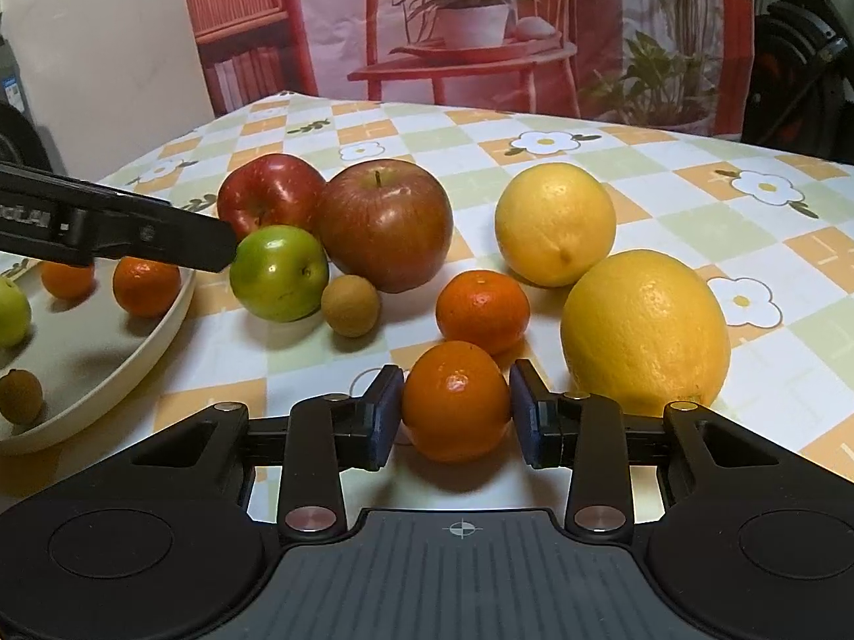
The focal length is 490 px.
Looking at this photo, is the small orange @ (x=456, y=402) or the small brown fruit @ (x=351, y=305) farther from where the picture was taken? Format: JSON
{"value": "small brown fruit"}
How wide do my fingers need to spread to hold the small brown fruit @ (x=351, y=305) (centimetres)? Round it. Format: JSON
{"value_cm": 3}
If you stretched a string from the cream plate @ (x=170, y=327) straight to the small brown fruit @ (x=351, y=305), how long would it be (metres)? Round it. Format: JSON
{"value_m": 0.09}
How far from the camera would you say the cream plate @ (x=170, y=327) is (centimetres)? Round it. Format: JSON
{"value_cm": 20}
